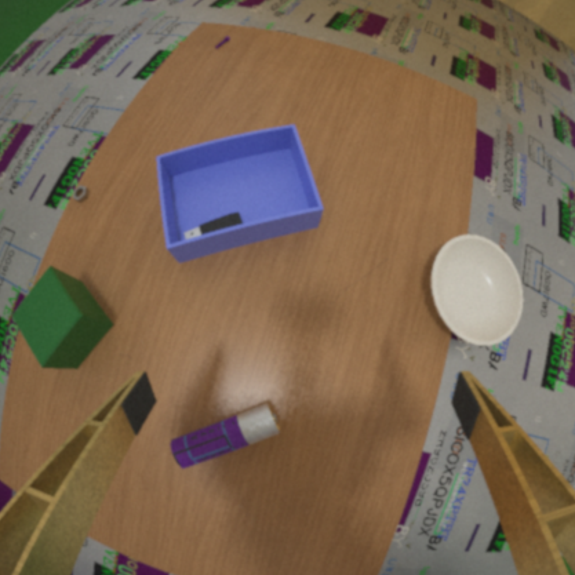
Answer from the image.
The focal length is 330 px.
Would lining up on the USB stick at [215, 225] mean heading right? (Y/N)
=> N
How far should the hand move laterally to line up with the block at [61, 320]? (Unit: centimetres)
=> 15.2 centimetres left
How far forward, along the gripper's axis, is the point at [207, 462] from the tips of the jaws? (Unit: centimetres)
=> 5.5 centimetres
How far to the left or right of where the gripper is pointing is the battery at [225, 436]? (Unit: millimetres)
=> 53 millimetres left
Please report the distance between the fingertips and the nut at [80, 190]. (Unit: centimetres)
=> 26.1 centimetres
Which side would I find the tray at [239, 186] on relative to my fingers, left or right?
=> Left
